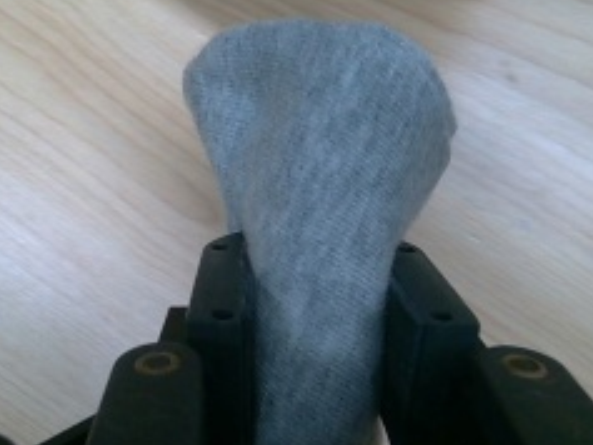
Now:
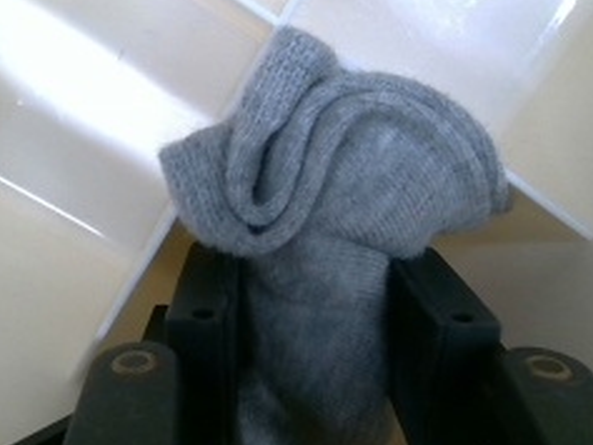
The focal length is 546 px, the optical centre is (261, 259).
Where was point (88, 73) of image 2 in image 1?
out of view
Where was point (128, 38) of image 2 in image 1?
out of view
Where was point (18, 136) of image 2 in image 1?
out of view
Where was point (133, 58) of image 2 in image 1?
out of view
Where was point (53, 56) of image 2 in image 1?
out of view
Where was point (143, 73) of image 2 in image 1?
out of view
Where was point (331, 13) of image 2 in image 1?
out of view
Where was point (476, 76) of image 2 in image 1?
out of view
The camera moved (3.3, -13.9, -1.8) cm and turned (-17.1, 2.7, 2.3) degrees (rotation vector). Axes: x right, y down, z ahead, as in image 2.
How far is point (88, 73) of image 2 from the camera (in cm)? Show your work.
In image 1: out of view, so can't triangulate
Estimated depth ~ 11.9 cm
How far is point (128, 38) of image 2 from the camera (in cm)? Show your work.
In image 1: out of view, so can't triangulate
Estimated depth ~ 11.6 cm
